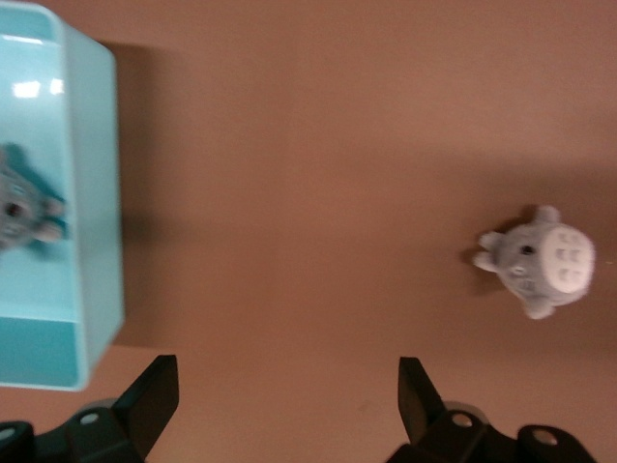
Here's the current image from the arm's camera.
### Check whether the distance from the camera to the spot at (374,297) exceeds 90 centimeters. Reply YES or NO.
NO

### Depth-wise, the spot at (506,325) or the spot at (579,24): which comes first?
The spot at (579,24) is in front.

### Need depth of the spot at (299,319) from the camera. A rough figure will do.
Estimated at 45 centimeters.

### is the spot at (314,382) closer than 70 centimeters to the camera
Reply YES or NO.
YES

